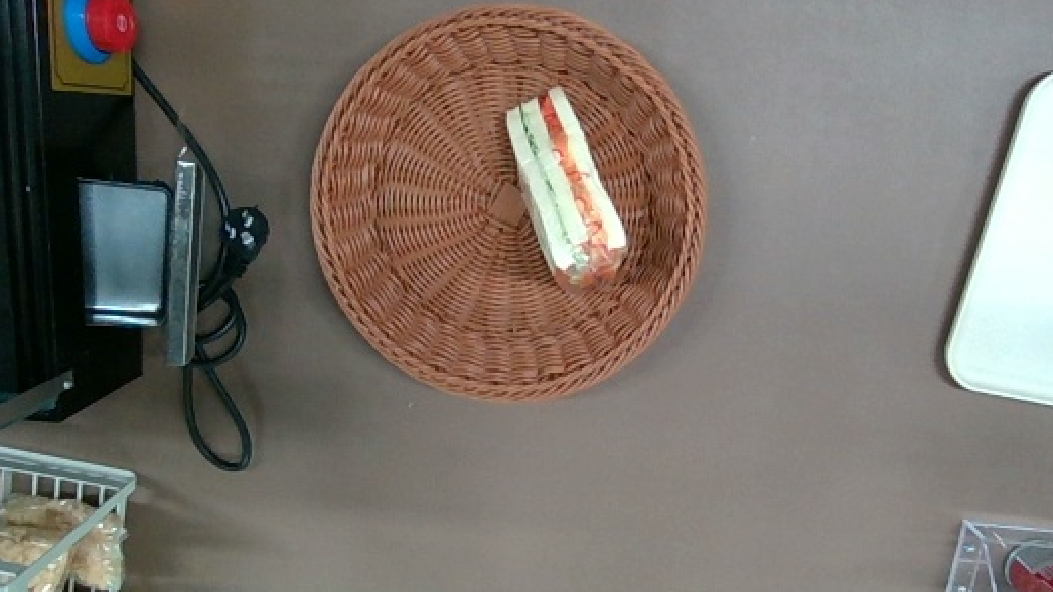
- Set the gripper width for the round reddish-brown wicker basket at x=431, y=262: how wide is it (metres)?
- 0.289 metres
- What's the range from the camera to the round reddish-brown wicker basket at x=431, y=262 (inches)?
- 24.4 inches
